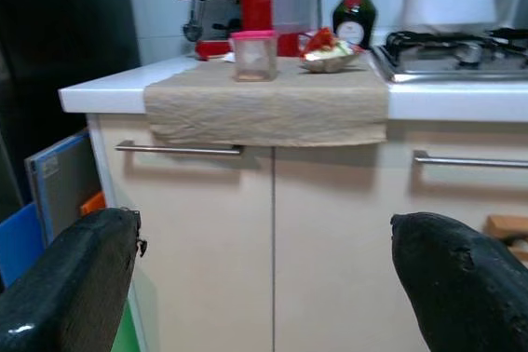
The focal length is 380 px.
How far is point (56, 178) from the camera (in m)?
0.581
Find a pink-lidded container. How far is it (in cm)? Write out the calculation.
Pixel: (254, 47)
Endpoints: (234, 56), (275, 55)
Apparent size = √((275 − 234)² + (56 − 55)²) = 41 px
Physical size ≈ 5.9 cm
Distance = focal length × physical size ÷ apparent size = 380 × 5.9 ÷ 41 = 54.7 cm
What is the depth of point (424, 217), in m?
0.089
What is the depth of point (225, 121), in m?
0.521
